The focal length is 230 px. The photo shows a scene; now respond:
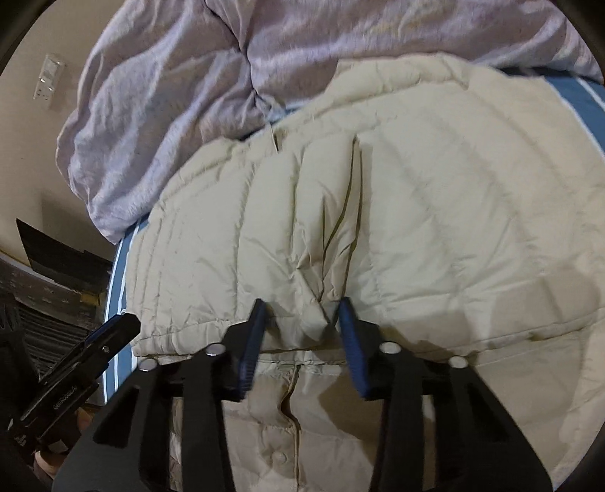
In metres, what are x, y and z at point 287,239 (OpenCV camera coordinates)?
(-0.010, -0.003, 0.142)

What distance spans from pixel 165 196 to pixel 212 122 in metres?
0.132

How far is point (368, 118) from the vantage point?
178 millimetres

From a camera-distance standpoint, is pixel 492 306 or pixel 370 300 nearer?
pixel 492 306

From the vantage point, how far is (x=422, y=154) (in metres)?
0.142

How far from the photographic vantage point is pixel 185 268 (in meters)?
0.201

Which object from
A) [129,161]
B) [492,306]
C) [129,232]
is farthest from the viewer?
[129,232]

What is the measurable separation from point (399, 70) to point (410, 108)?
0.049 metres

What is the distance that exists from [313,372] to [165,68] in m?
0.382

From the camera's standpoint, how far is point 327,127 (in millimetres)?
193

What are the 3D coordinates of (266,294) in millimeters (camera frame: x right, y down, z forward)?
(-22, 30, 138)

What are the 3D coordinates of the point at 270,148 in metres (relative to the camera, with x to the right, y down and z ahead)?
(-0.032, -0.096, 0.216)

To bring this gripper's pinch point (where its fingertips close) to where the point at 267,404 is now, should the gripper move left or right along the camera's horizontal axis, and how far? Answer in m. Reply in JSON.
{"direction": "left", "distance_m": 0.025}

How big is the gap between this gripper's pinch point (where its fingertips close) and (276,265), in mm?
32

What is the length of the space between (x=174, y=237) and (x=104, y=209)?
0.406 metres

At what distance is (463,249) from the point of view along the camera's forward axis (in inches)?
4.23

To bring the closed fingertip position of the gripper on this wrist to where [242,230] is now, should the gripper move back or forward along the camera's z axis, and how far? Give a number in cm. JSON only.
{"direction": "forward", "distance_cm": 4.2}

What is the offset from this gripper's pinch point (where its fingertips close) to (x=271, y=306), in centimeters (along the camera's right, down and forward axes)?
(-1.9, -0.1, 0.2)

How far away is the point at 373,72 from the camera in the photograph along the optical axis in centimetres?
17.5

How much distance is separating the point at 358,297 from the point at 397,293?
0.024 metres

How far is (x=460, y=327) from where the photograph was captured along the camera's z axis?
9.6 centimetres

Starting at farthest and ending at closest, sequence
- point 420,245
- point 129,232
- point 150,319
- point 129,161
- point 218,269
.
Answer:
1. point 129,232
2. point 129,161
3. point 150,319
4. point 218,269
5. point 420,245

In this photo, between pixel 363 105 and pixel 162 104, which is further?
pixel 162 104

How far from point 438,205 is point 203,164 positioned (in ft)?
0.877

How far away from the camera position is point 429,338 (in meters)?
0.103

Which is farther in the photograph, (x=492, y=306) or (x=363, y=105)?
(x=363, y=105)

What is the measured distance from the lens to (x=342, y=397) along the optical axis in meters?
0.112
